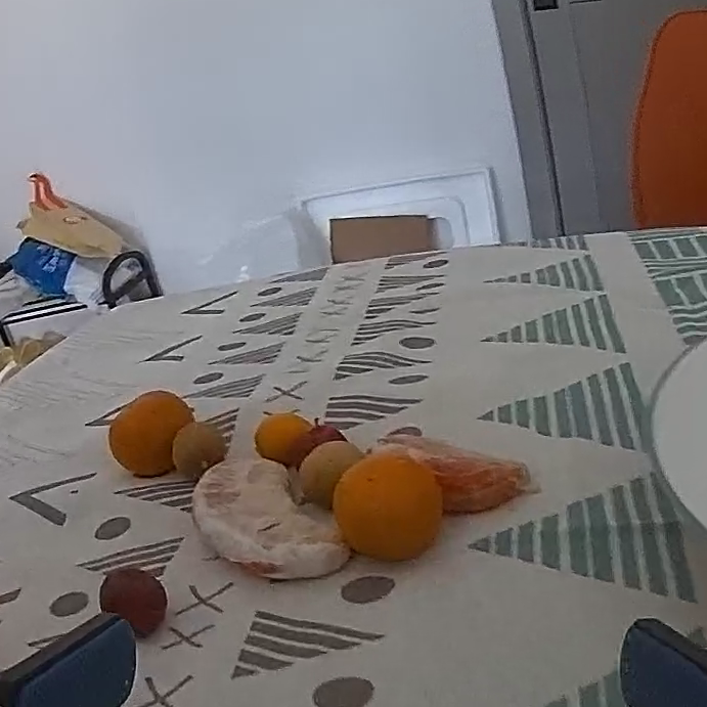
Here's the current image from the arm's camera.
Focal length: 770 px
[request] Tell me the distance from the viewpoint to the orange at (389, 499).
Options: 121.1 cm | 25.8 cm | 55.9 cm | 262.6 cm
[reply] 25.8 cm
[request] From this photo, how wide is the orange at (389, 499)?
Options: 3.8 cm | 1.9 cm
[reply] 3.8 cm
